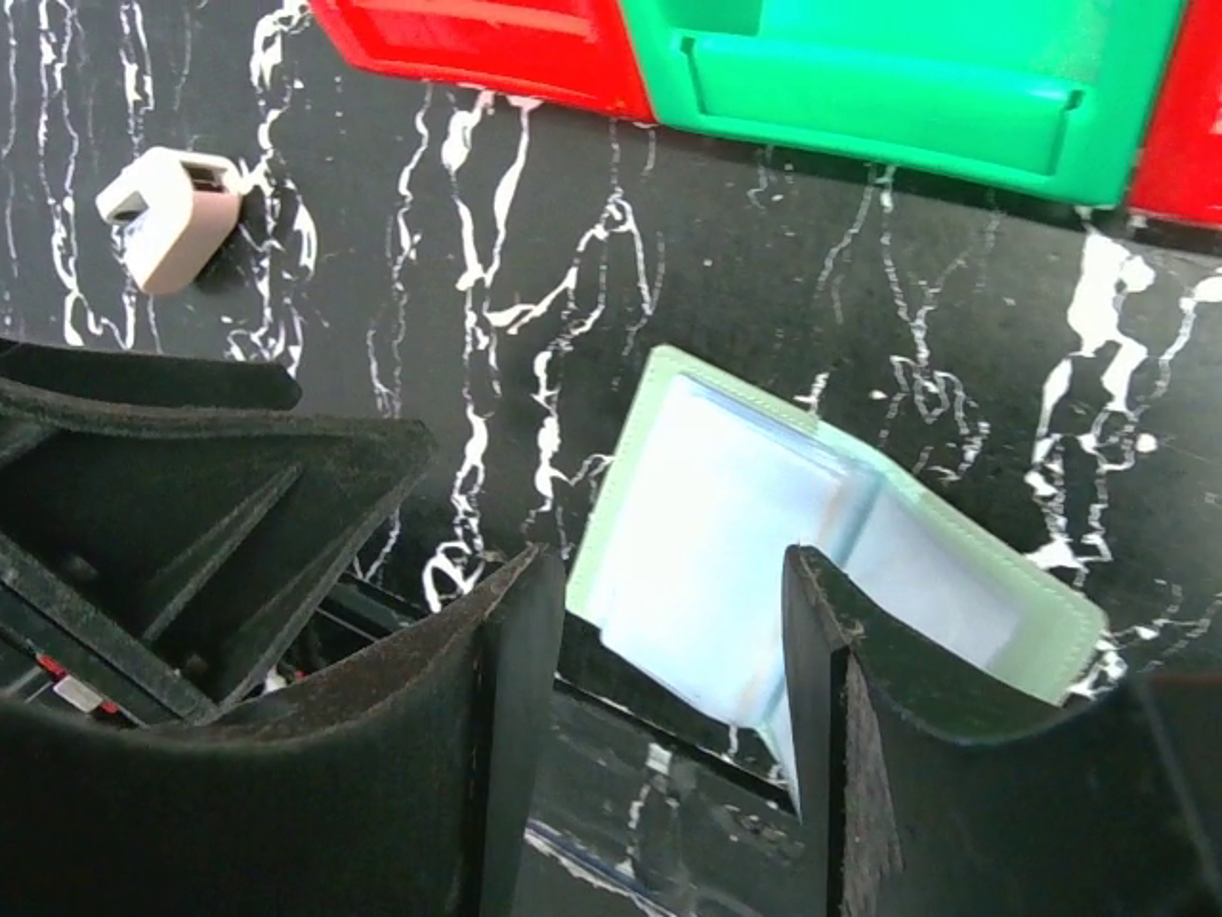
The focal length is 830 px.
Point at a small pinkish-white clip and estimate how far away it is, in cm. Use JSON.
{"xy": [168, 190], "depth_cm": 33.0}
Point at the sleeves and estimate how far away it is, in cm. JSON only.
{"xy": [741, 516], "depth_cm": 25.2}
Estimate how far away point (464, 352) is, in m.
0.309
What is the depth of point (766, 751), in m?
0.280
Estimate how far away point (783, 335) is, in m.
0.253
